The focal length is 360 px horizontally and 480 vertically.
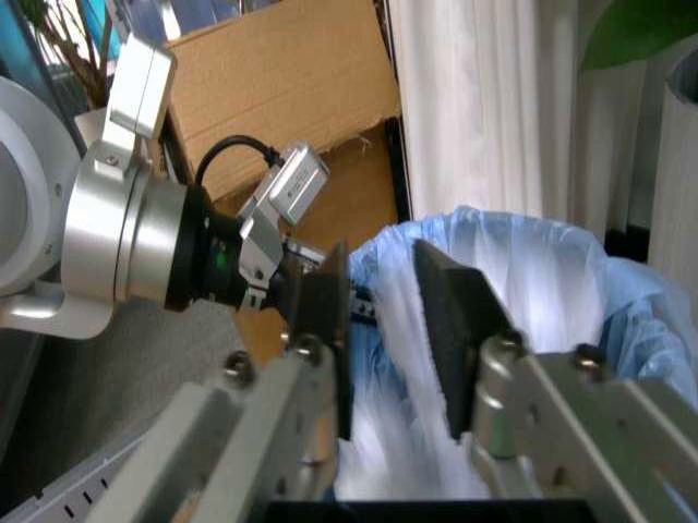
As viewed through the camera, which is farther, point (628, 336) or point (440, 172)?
point (440, 172)

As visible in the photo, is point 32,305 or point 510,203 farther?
point 510,203

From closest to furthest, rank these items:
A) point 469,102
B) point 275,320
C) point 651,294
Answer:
point 651,294
point 469,102
point 275,320

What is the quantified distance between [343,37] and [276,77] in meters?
0.12

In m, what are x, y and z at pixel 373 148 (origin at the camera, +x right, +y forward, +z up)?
(0.048, 0.645, 0.160)

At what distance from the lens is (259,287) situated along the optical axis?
28.4 centimetres

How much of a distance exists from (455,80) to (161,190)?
398 millimetres

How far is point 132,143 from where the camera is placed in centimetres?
22.3

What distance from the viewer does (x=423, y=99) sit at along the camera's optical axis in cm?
51.8

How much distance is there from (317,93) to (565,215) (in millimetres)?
395

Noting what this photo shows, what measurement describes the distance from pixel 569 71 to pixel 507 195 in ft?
0.45

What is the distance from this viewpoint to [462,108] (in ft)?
1.61

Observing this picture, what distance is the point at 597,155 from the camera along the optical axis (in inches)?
22.12

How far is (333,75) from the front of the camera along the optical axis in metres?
0.54

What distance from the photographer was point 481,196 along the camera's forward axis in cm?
51.7

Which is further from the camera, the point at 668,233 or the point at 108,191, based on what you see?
the point at 668,233

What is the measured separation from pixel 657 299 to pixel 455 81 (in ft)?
1.18

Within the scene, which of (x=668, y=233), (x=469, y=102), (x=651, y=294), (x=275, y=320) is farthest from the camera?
(x=275, y=320)

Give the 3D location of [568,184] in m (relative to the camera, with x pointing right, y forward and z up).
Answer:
(0.321, 0.507, 0.088)

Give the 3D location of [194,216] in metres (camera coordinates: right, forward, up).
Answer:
(-0.108, 0.249, 0.026)

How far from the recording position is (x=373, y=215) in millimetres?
687

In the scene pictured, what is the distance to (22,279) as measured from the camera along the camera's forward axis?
20.8 cm

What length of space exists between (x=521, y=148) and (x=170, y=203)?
0.43 m
